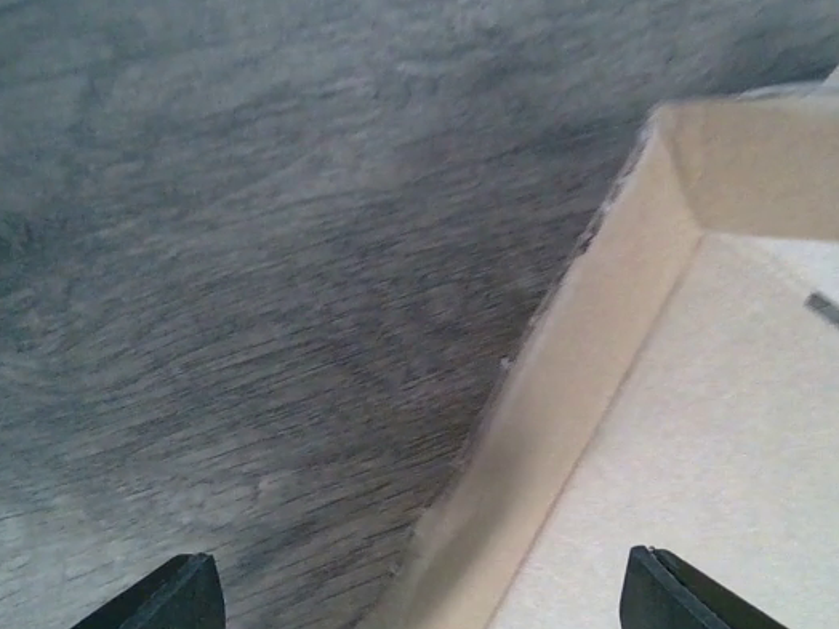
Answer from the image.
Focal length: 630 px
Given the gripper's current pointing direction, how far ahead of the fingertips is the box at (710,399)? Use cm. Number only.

6

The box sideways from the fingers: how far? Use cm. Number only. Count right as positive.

+7

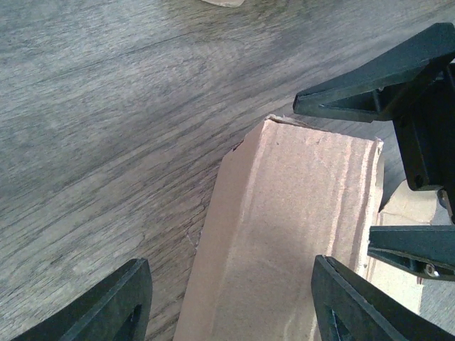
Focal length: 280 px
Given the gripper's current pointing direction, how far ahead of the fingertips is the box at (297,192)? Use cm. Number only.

2

